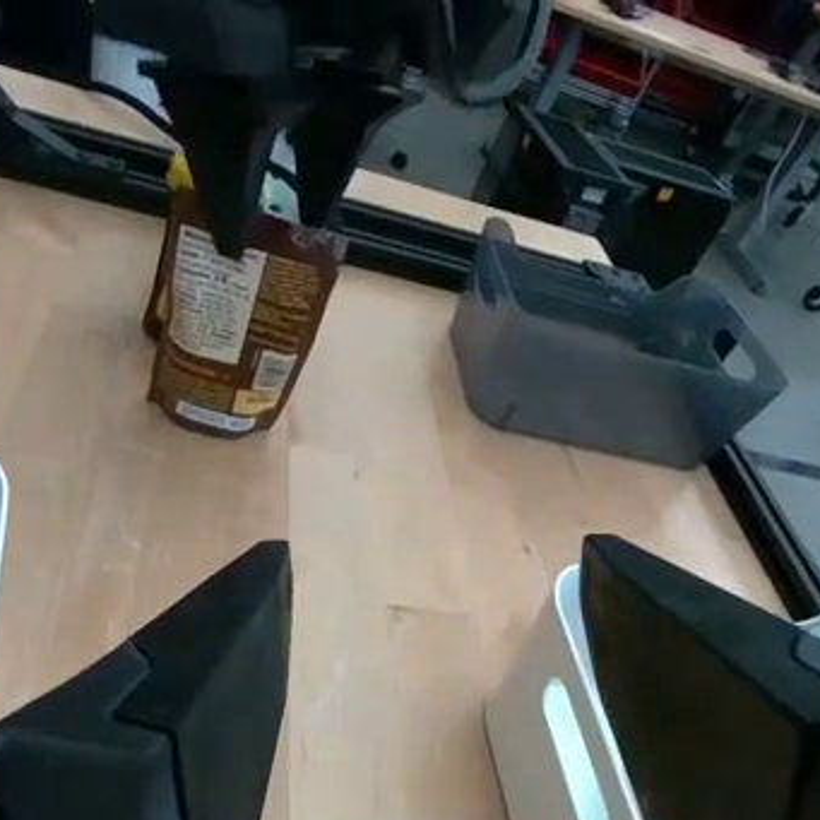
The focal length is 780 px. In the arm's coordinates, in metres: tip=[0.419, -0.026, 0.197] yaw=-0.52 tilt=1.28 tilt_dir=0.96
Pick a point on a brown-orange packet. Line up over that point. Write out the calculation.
Brown-orange packet: pixel (241, 325)
Going straight down, the gripper lands: below the image
Error right in the image ≈ -0.033 m
Error up in the image ≈ 0.249 m
Image right, in the arm's axes = (cos(yaw), sin(yaw)) = (cos(-0.52), sin(-0.52)) = (0.868, -0.497)
Image up, in the arm's axes = (-sin(yaw), cos(yaw)) = (0.497, 0.868)
Move = error right * image right + error up * image up = -0.033 * (0.868, -0.497) + 0.249 * (0.497, 0.868) = (0.095, 0.233) m
New position = tip + move = (0.419, -0.026) + (0.095, 0.233) = (0.514, 0.207) m
Distance to move = sqrt(0.095^2 + 0.233^2) = 0.252 m
Lined up to begin with (within 0.02 m)? 0.252 >= 0.02, so no
